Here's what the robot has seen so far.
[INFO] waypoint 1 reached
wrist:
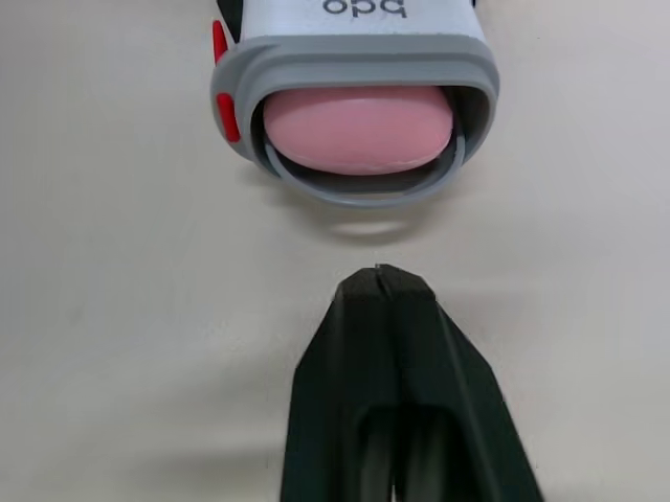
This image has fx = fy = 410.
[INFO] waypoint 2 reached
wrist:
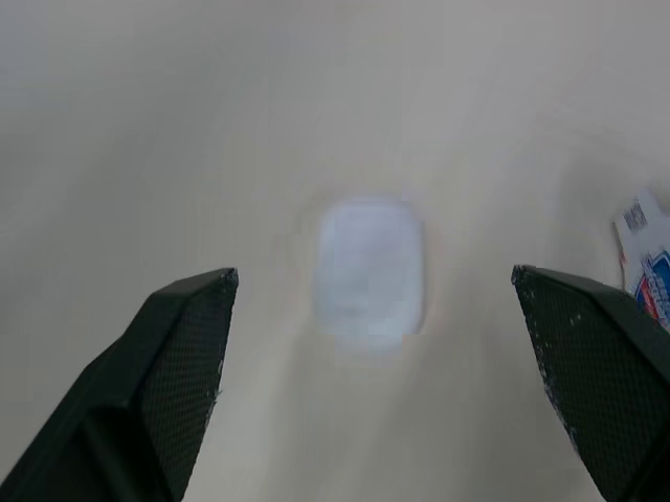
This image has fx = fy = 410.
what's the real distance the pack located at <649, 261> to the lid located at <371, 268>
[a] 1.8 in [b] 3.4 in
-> b
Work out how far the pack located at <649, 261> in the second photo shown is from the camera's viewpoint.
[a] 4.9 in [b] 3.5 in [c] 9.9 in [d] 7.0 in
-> a
